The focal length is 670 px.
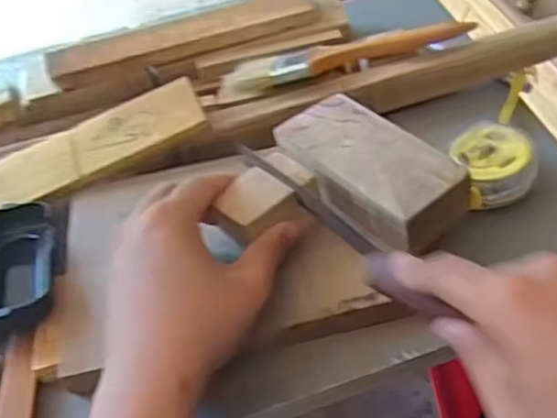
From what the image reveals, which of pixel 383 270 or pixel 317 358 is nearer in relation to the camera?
pixel 383 270

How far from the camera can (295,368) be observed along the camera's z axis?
38.6 centimetres

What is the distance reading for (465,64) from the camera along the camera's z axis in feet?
1.707

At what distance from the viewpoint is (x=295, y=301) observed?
40.0 cm

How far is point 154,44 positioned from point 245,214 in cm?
21.9

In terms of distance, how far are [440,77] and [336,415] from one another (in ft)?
1.740

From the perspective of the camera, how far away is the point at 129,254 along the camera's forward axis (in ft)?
1.211

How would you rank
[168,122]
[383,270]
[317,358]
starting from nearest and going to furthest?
[383,270], [317,358], [168,122]

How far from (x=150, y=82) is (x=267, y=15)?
0.109 metres

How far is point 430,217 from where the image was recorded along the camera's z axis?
15.36 inches

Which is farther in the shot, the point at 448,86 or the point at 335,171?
the point at 448,86

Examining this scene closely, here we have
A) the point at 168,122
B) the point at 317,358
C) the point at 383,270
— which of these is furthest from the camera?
the point at 168,122

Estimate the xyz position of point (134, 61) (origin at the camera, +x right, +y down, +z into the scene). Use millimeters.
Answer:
(-109, -113, 562)

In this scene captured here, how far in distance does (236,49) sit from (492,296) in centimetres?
36.9

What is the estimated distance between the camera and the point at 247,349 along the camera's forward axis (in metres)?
0.389

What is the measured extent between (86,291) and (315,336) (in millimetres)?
148

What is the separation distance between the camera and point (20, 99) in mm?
582

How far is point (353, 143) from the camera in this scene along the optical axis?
43.3 centimetres

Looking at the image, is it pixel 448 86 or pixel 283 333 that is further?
pixel 448 86

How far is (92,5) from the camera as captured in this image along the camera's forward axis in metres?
2.265

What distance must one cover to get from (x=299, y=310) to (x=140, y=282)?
0.093 meters

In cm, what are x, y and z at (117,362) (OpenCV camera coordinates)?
(-7.9, 7.7, 34.5)

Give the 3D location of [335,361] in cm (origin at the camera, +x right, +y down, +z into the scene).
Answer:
(3.4, 9.0, 38.5)
